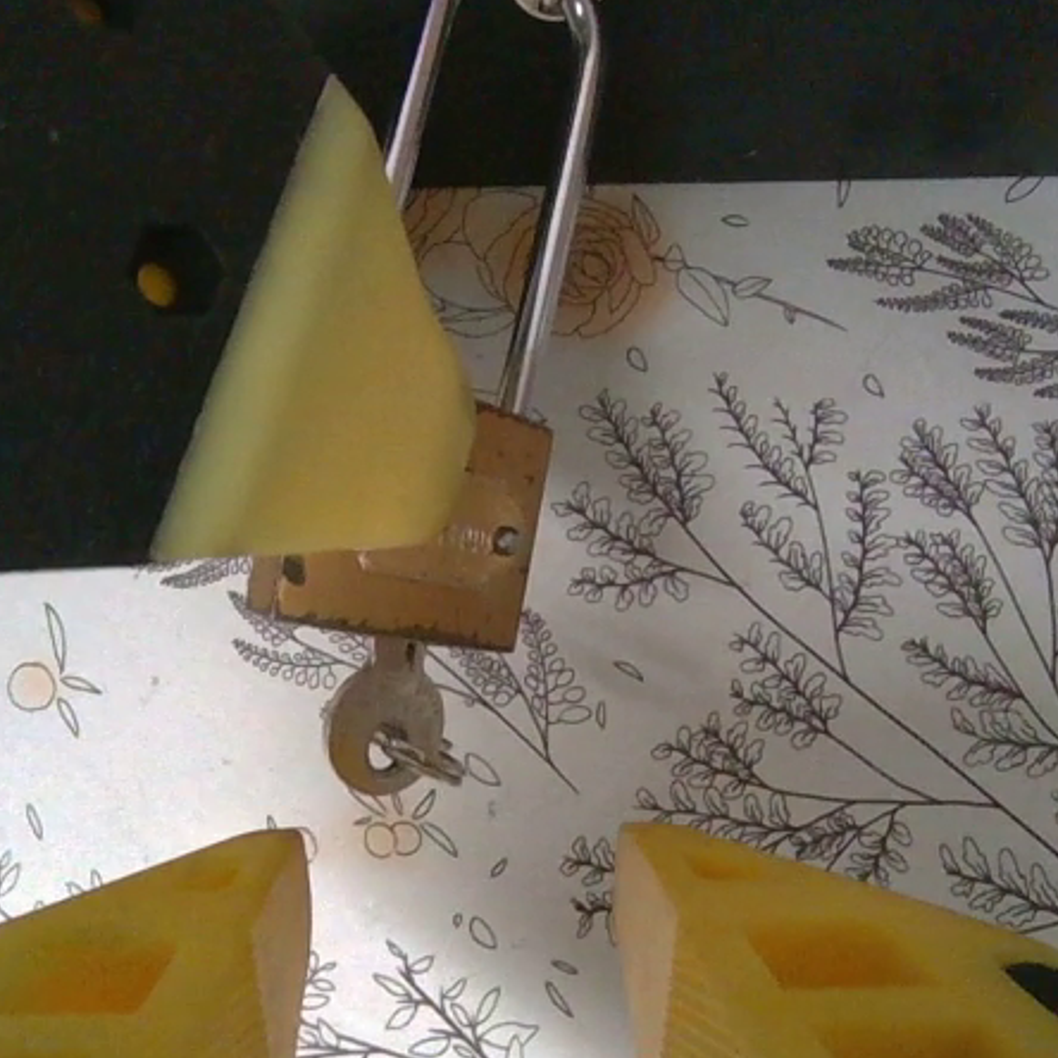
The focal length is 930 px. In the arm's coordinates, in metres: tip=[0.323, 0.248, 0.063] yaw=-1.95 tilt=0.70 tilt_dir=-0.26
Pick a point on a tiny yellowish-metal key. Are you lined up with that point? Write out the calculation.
Tiny yellowish-metal key: at (387, 720)
Going straight down, the gripper lands at: (493, 834)
Error right in the image: about -0.008 m
Error up in the image: about 0.015 m
Image right, in the arm's axes = (cos(yaw), sin(yaw)) = (cos(-1.95), sin(-1.95)) = (-0.370, -0.929)
Image up, in the arm's axes = (-sin(yaw), cos(yaw)) = (0.929, -0.370)
Move = error right * image right + error up * image up = -0.008 * (-0.370, -0.929) + 0.015 * (0.929, -0.370) = (0.017, 0.002) m
New position = tip + move = (0.323, 0.248) + (0.017, 0.002) = (0.340, 0.250) m
Length of the move = sqrt(0.017^2 + 0.002^2) = 0.017 m
Lined up (within 0.02 m)? 0.017 < 0.02, so yes
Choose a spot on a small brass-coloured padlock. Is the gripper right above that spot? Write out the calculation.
Small brass-coloured padlock: at (420, 542)
Going straight down, the gripper lands at: (493, 834)
Error right in the image: about -0.002 m
Error up in the image: about 0.032 m
Image right, in the arm's axes = (cos(yaw), sin(yaw)) = (cos(-1.95), sin(-1.95)) = (-0.370, -0.929)
Image up, in the arm's axes = (-sin(yaw), cos(yaw)) = (0.929, -0.370)
Move = error right * image right + error up * image up = -0.002 * (-0.370, -0.929) + 0.032 * (0.929, -0.370) = (0.030, -0.010) m
New position = tip + move = (0.323, 0.248) + (0.030, -0.010) = (0.353, 0.238) m
Length of the move = sqrt(0.030^2 + (-0.010)^2) = 0.032 m
Lined up (within 0.02 m)? 0.032 >= 0.02, so no
